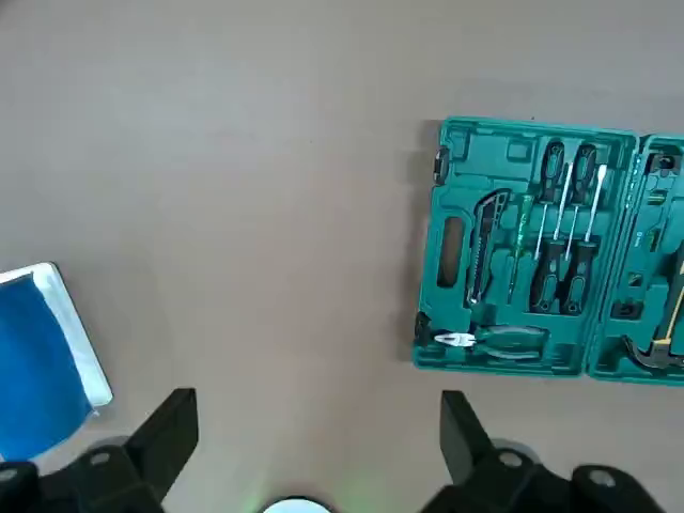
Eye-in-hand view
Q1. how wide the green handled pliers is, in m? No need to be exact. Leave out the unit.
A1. 0.04

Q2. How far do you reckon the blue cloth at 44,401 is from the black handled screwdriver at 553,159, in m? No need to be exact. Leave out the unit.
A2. 0.75

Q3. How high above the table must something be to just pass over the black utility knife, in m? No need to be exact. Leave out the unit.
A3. 0.03

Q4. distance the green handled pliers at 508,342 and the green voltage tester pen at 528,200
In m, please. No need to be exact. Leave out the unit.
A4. 0.21

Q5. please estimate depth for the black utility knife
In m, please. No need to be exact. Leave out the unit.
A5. 0.56

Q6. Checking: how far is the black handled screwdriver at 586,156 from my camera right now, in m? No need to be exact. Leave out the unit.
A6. 0.54

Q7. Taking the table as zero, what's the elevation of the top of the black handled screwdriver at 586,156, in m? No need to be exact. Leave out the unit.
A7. 0.03

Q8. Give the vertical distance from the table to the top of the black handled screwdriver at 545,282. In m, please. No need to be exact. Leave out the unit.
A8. 0.03

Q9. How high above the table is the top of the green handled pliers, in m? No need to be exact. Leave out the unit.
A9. 0.03

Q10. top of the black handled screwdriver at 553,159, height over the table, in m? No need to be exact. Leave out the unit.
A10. 0.03

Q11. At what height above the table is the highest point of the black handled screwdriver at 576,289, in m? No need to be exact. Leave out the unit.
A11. 0.03

